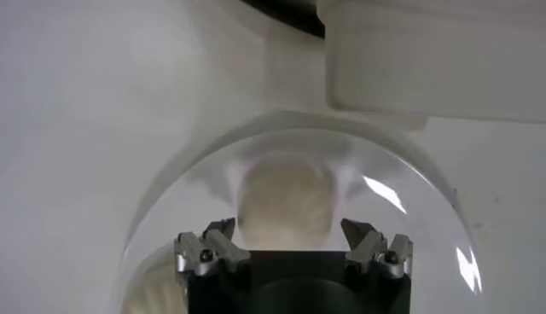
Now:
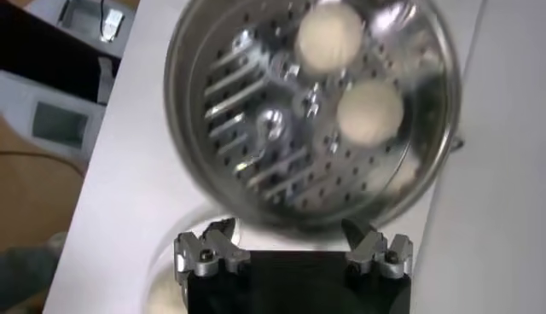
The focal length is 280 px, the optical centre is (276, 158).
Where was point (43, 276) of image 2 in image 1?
out of view
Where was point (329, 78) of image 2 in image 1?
out of view
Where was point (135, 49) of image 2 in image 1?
out of view
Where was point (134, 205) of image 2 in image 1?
[70, 161]
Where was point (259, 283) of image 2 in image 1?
on the gripper
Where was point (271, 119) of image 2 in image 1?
out of view
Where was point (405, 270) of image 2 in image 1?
on the gripper
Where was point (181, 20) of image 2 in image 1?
out of view
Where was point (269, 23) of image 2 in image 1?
out of view
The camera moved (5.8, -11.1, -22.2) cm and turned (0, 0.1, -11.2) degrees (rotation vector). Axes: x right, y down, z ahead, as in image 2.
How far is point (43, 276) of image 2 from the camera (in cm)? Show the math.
Same point in image 1: out of view, so can't triangulate
Estimated depth ≈ 104.3 cm
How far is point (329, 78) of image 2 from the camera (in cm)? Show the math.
Same point in image 1: out of view, so can't triangulate
Estimated depth ≈ 34.3 cm
